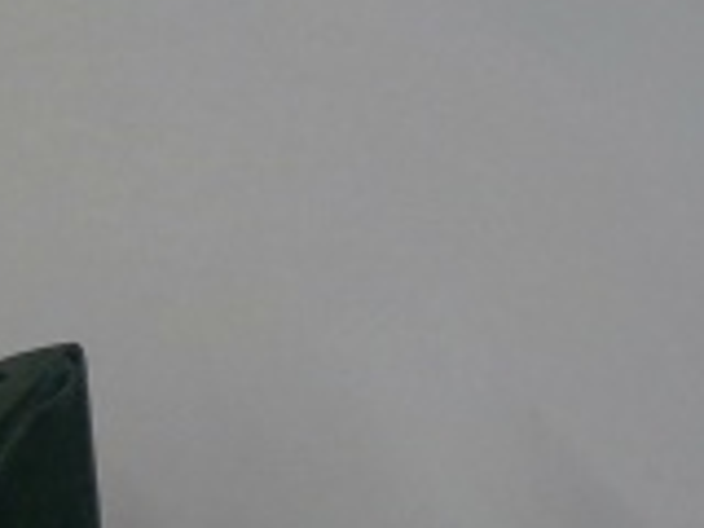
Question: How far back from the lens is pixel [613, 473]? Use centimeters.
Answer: 16

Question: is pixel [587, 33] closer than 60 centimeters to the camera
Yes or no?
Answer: yes

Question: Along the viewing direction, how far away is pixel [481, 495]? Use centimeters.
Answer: 15

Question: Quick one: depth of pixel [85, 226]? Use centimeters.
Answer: 18

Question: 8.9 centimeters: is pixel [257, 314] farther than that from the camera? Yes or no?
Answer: yes

